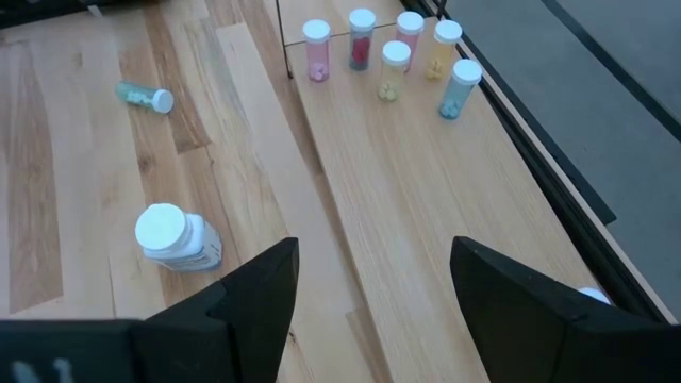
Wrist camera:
If this photo were printed on clear film and viewed from the front, would the white-capped bottle at (178, 238) be on the left or right of the small teal bottle at (466, 70)?
[A] right
[B] left
=> B
Between the claim that the white-capped bottle at (178, 238) is further left than the pink bottle at (315, 28) and the claim that the pink bottle at (315, 28) is further left than the white-capped bottle at (178, 238), which is correct, the first claim or the second claim?
[A] the first claim
[B] the second claim
=> A
Coming at the pink bottle at (315, 28) from the same side as the small teal bottle at (466, 70): is that the right or left in the camera image?
[A] right
[B] left
=> A
